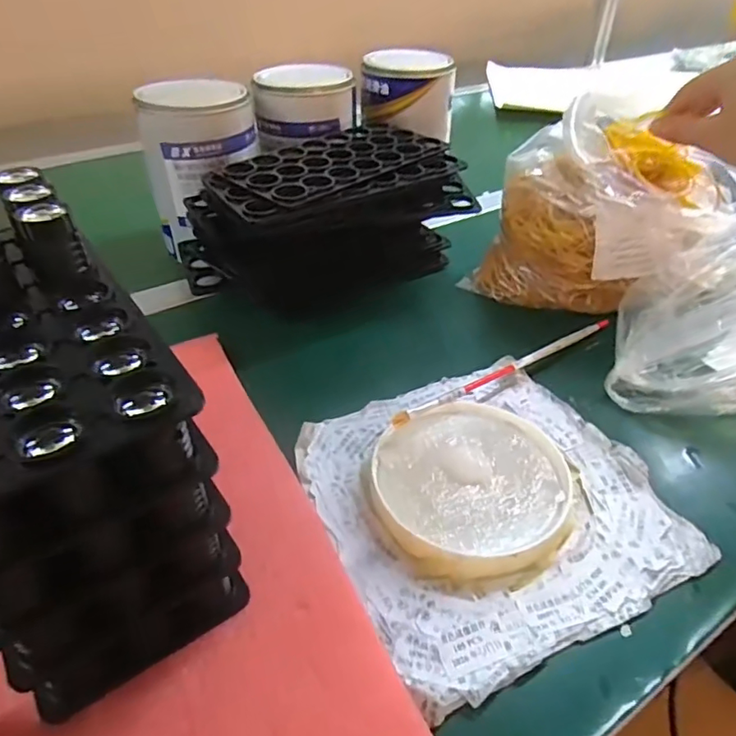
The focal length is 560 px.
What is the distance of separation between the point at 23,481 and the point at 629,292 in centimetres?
43.3

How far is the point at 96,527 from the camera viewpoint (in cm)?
21.2

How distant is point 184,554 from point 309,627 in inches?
2.91

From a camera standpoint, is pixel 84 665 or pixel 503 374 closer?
pixel 84 665

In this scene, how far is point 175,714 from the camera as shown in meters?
0.245

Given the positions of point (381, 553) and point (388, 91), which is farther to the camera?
point (388, 91)

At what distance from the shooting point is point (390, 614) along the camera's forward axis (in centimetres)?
28.8

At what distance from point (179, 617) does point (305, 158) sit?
14.37 inches

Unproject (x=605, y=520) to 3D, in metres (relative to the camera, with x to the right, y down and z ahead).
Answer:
(0.142, 0.091, 0.333)

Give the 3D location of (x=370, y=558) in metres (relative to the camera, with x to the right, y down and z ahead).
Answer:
(0.001, 0.107, 0.314)

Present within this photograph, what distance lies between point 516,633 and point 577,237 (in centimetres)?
30.9

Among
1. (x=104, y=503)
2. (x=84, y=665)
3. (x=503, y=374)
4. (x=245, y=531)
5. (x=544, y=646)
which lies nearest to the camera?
(x=104, y=503)

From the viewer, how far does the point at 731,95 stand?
14.58 inches

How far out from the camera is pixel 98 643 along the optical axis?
238 mm

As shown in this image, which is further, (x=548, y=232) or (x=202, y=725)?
(x=548, y=232)

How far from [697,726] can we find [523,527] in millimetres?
524

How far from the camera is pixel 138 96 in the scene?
0.492m

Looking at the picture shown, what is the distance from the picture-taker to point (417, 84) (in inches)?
23.86

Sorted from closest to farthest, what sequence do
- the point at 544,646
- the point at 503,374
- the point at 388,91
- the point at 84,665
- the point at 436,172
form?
the point at 84,665 → the point at 544,646 → the point at 503,374 → the point at 436,172 → the point at 388,91

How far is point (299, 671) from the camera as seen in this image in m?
0.259

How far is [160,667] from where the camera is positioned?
0.260 meters

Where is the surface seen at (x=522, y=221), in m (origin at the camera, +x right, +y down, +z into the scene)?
(0.133, -0.126, 0.478)

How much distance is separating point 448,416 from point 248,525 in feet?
0.490
